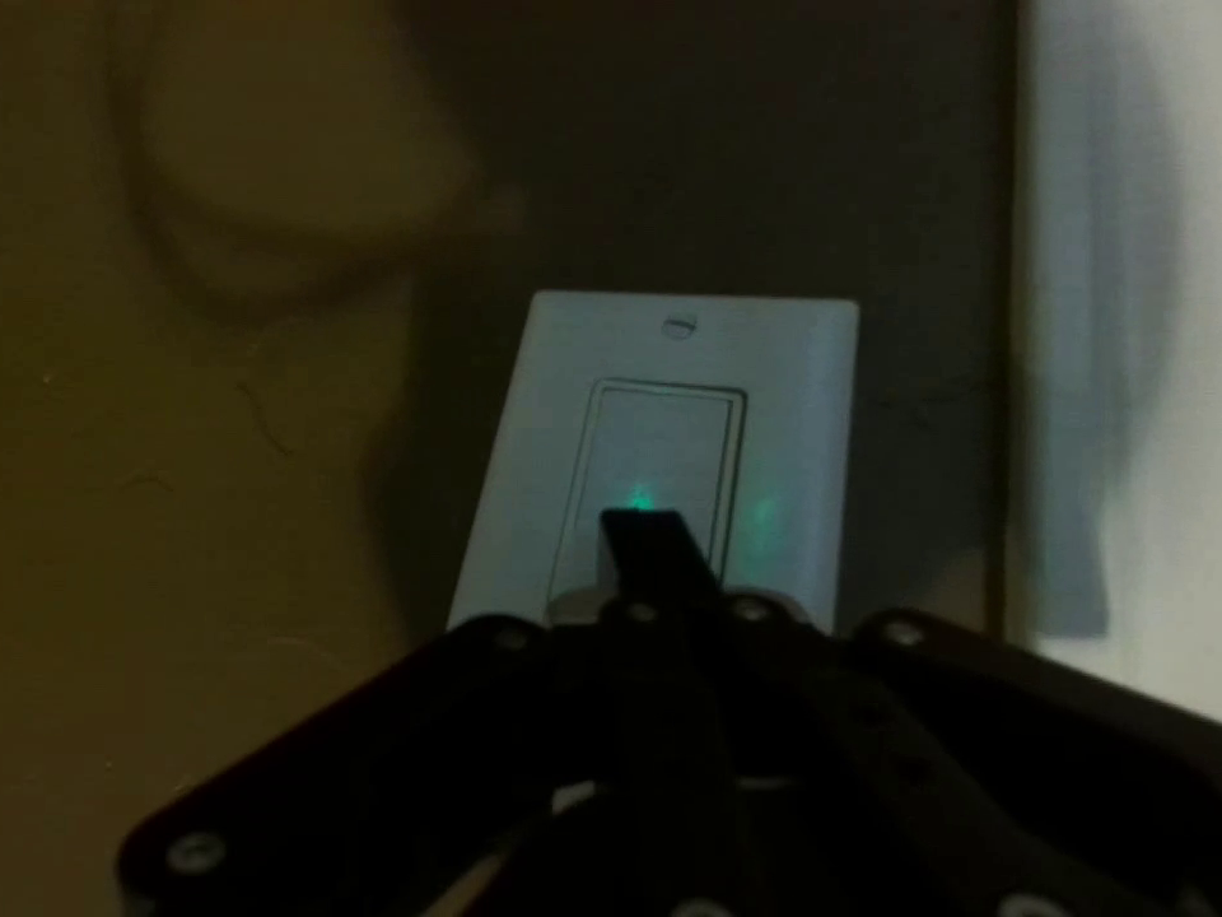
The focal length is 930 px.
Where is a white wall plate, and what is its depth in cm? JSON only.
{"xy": [677, 399], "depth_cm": 20.1}
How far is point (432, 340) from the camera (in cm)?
23.4
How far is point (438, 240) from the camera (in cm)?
24.9
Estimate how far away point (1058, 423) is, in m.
0.182
